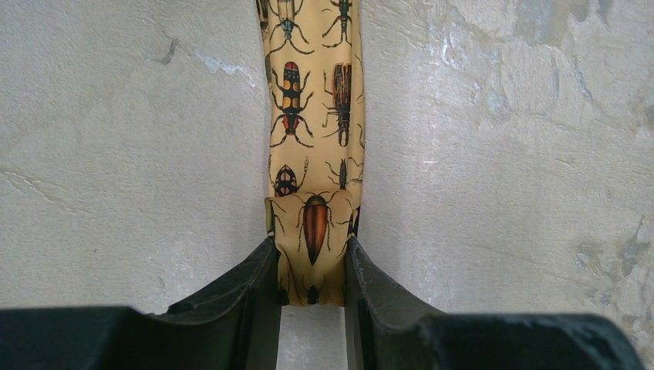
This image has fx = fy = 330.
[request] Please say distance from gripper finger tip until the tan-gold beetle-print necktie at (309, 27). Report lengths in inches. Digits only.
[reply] 3.6
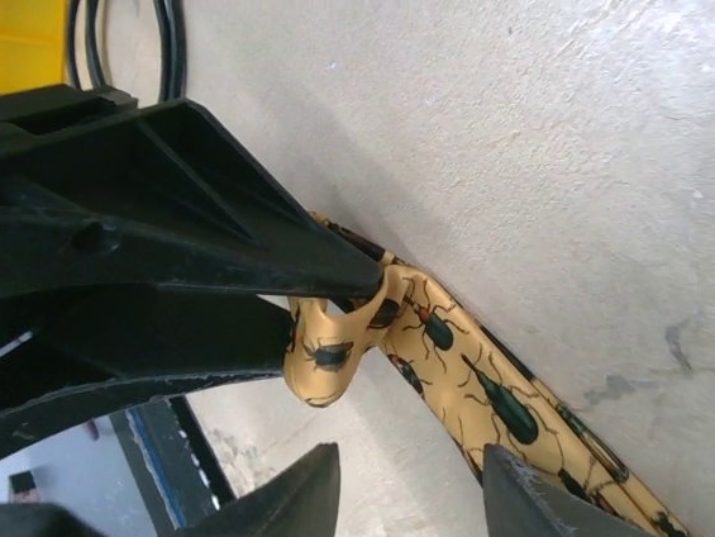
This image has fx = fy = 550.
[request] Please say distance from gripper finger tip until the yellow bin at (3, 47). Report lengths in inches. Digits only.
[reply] 17.2
